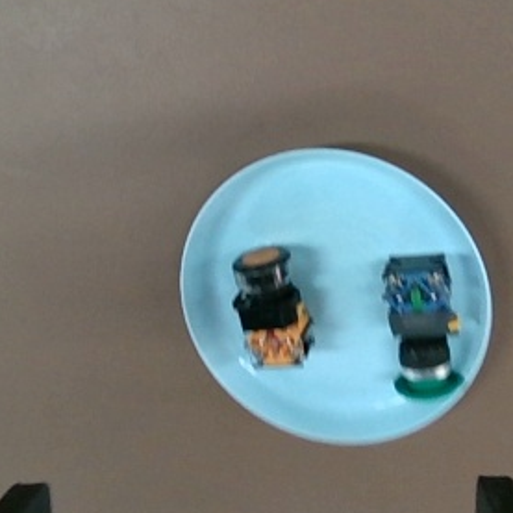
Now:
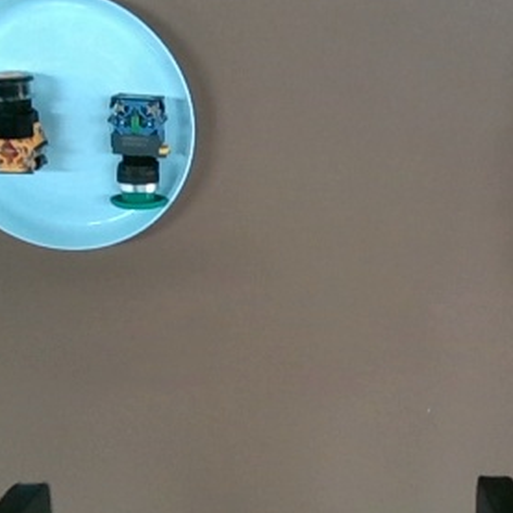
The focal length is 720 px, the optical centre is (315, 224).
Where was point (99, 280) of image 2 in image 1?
[387, 469]
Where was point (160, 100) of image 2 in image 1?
[441, 262]
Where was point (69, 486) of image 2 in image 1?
out of view
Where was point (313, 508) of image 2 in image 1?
out of view
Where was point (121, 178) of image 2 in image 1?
[405, 361]
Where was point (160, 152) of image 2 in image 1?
[449, 328]
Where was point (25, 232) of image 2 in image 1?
[299, 425]
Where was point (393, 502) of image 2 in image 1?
out of view
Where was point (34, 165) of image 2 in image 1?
[302, 353]
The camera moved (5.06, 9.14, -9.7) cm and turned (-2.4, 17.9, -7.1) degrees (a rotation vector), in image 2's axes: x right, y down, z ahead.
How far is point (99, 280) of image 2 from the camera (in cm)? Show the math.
Same point in image 1: (387, 469)
Lens distortion: small
With the camera's turn undone = (387, 469) rotated by (2.4, -17.9, 7.1) degrees = (131, 434)
Shift in y = 434 - 280 = 154 px
Pixels from centre = 434 - 224 = 210 px
Depth = (focal length · move down - pixels from centre · move ahead) / shift = (720 · 9.14 - 210 · (-9.7)) / 154 = (6580.8 - (-2037)) / 154 = 8617.8 / 154 = 56.0 cm
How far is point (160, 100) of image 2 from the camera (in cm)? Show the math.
Same point in image 1: (441, 262)
Lens distortion: small
With the camera's turn undone = (441, 262) rotated by (2.4, -17.9, 7.1) degrees = (211, 233)
Shift in y = 233 - 100 = 133 px
Pixels from centre = 233 - 224 = 9 px
Depth = (focal length · move down - pixels from centre · move ahead) / shift = (720 · 9.14 - 9 · (-9.7)) / 133 = (6580.8 - (-87.3)) / 133 = 6668.1 / 133 = 50.1 cm
